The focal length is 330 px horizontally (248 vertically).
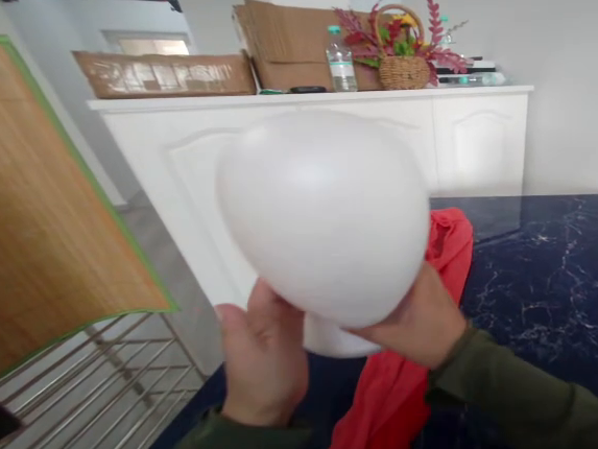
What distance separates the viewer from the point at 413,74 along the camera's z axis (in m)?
0.841

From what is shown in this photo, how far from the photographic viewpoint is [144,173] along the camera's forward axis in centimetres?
99.7

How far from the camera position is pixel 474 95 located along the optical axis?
88.6 cm

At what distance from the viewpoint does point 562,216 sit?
26.07 inches

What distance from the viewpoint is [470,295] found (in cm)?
50.7

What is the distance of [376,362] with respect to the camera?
420 millimetres

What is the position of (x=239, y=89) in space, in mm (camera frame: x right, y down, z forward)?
(-138, -438, 898)

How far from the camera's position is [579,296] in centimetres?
42.0

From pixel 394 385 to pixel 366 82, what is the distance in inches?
39.08

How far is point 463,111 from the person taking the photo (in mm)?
927

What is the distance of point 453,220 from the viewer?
71.5 centimetres

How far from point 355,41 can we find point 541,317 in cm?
98.0

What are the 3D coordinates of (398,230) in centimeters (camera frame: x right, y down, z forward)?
(7.3, 0.8, 25.4)

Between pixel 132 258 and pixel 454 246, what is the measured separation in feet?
2.619

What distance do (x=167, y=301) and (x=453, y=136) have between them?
1.060m

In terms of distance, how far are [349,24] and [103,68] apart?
56.8 cm

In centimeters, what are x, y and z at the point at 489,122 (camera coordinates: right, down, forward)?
(61.2, -46.4, 95.8)

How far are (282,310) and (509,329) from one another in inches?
13.01
